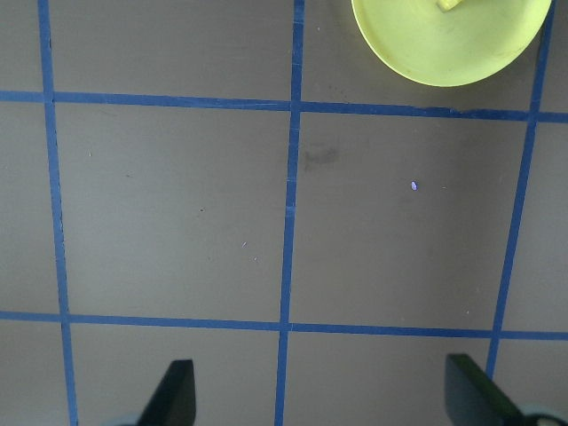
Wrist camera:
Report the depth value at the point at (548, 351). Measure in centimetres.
46.8 centimetres
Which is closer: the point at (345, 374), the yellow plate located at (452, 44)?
the yellow plate located at (452, 44)
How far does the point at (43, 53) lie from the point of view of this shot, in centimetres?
39.5 centimetres
